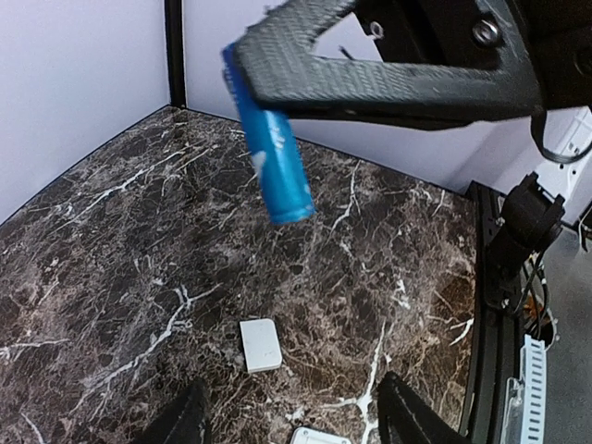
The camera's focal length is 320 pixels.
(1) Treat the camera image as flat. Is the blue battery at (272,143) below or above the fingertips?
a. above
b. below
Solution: a. above
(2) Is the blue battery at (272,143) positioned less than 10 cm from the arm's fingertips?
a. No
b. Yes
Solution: b. Yes
